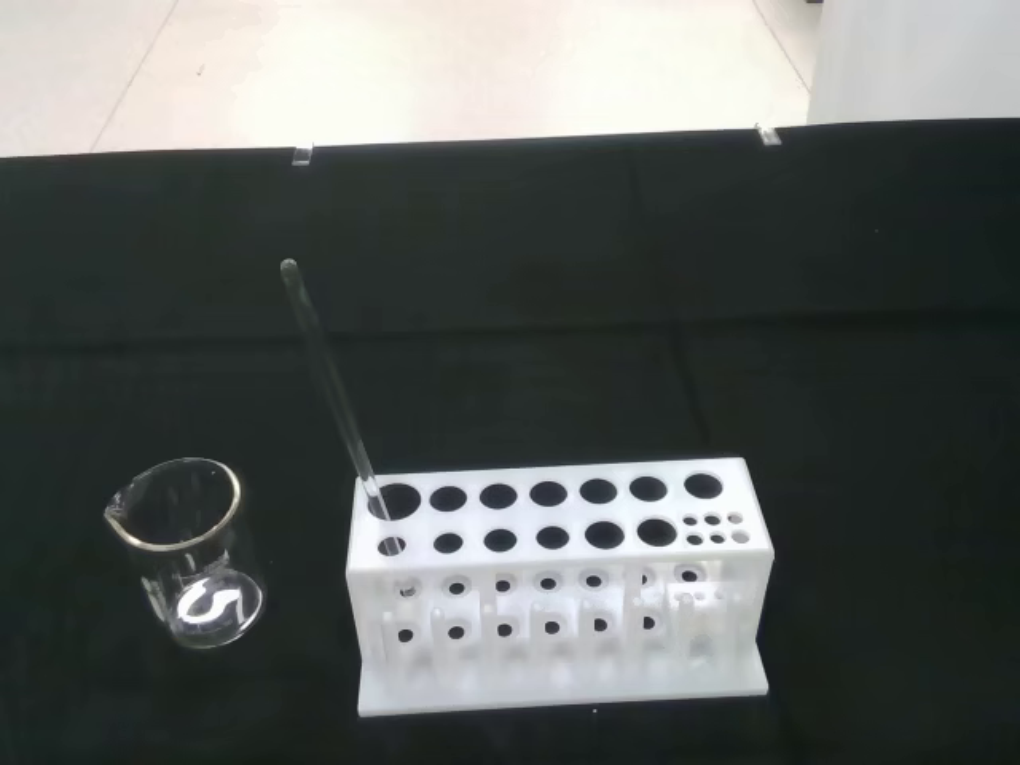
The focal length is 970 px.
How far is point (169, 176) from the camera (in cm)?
100.8
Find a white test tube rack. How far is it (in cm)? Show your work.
Position in the image: (553, 595)
Endpoints: (349, 596), (769, 573)
Apparent size = sqrt((769 - 349)^2 + (596 - 573)^2) = 421 px
Real size ≈ 22.8 cm
Distance from the camera = focal length * real size / apparent size = 970 * 22.8 / 421 = 52.5 cm
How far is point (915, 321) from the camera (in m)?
0.813
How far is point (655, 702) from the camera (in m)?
0.552
